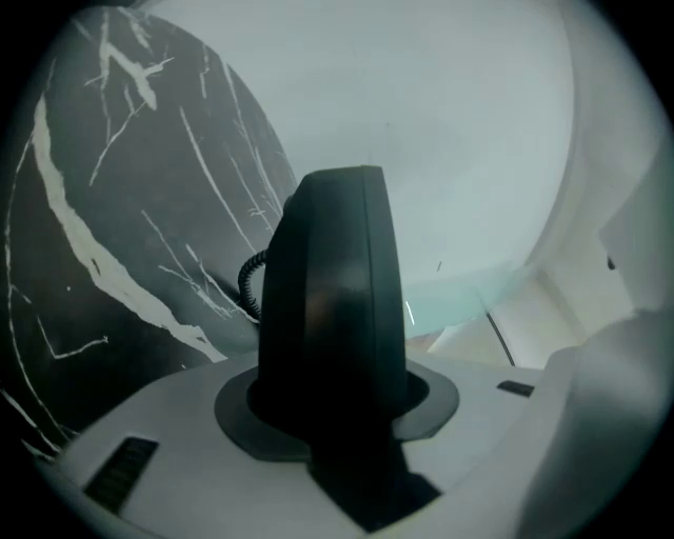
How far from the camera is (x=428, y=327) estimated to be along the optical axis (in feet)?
4.894

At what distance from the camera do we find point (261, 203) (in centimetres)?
27.0

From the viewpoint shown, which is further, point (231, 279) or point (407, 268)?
point (407, 268)

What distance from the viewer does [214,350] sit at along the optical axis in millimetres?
118

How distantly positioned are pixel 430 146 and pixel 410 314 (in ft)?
3.921

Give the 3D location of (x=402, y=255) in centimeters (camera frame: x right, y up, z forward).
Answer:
(36.1, 6.6, 82.3)

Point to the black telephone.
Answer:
(326,285)

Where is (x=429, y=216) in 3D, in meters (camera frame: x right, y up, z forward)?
(0.437, 0.241, 0.669)

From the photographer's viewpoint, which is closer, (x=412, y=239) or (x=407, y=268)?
(x=412, y=239)

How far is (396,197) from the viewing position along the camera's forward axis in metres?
0.610

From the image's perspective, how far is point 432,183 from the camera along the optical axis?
0.564 metres

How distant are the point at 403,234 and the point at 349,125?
0.523m

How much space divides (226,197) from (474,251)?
47.36 inches

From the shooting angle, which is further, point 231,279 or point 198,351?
point 231,279

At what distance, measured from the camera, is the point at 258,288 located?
224 millimetres

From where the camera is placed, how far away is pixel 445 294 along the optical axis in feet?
3.628

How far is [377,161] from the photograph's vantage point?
0.513 meters

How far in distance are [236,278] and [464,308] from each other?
6.031 ft
